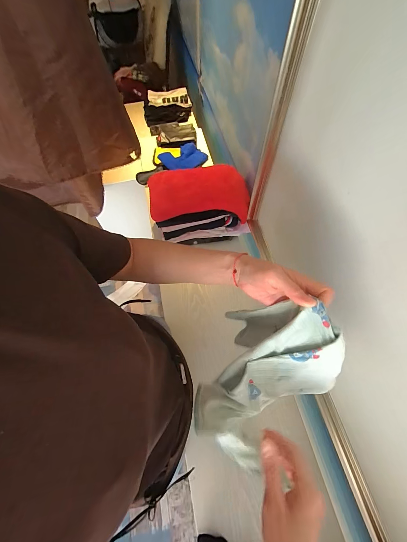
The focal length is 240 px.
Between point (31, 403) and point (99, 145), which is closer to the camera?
point (31, 403)

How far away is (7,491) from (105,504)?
0.236ft

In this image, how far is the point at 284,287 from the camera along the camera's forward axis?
0.996ft

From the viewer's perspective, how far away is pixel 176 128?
949 millimetres

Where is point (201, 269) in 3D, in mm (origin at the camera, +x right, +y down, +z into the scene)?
(-3, -3, 398)

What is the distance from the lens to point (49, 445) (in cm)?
18.5

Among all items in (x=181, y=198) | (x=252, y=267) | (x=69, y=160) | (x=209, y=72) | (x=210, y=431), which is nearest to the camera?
(x=252, y=267)

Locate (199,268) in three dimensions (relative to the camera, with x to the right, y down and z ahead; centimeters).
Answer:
(-0.7, -0.4, 40.0)

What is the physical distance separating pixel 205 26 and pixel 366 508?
4.251 feet

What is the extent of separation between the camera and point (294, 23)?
0.344 meters

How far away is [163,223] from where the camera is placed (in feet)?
2.320

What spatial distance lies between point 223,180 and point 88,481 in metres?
0.686

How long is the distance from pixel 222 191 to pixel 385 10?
0.428 metres

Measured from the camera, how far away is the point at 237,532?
0.483m

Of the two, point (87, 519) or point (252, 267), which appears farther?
point (252, 267)

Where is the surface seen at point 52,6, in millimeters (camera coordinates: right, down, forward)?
(-264, -461, 425)

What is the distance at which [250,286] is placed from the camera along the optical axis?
0.359 metres

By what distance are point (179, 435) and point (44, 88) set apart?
0.664 metres

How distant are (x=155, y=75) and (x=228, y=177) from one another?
86.4 cm

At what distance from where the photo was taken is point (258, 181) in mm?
627

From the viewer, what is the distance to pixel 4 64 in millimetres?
395

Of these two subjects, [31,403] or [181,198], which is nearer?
[31,403]

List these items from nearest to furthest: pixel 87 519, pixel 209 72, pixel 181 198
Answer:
pixel 87 519, pixel 181 198, pixel 209 72
